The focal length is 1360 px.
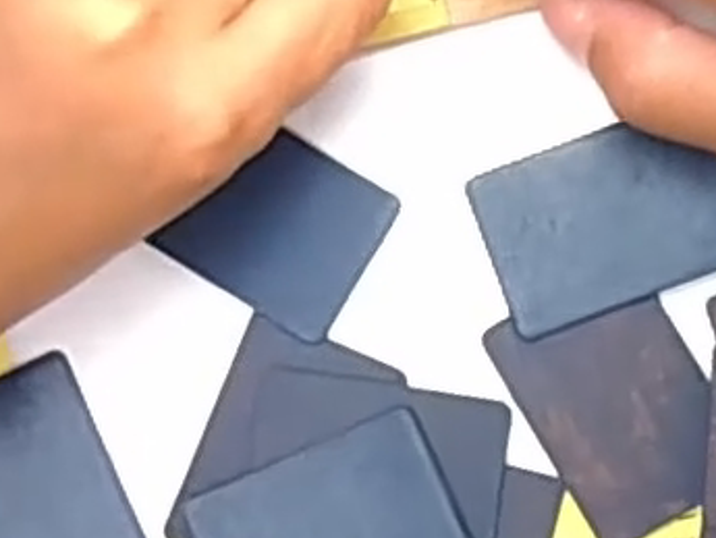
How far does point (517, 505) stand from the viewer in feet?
0.89

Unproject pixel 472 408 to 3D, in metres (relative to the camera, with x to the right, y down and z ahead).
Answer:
(0.023, 0.028, 0.273)

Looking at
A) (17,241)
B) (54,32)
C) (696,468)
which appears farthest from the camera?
(696,468)

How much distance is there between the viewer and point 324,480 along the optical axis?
27.6cm

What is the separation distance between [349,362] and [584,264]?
5.2cm

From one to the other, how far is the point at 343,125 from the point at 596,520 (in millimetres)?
96

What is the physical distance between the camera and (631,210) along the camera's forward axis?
27.1 centimetres

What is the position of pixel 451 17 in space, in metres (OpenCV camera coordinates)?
(0.019, -0.051, 0.275)

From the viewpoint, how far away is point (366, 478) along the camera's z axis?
274 millimetres

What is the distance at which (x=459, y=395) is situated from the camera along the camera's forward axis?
0.898ft

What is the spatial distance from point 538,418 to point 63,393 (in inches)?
3.92

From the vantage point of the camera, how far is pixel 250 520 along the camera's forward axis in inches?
10.92

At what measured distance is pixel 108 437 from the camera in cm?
28.7

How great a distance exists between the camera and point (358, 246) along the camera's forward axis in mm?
280

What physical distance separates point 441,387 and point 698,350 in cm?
5.2

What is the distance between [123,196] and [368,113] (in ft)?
0.26

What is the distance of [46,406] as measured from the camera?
28.8 cm

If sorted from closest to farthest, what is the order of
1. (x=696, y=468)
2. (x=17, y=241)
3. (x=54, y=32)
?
(x=54, y=32) < (x=17, y=241) < (x=696, y=468)

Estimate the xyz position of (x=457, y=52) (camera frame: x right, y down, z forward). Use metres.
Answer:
(0.021, -0.045, 0.285)

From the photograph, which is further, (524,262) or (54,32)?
(524,262)

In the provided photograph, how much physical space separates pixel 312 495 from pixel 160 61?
0.10 meters

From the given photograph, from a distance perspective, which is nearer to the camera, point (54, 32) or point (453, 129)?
point (54, 32)

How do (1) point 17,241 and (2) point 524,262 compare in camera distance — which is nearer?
(1) point 17,241
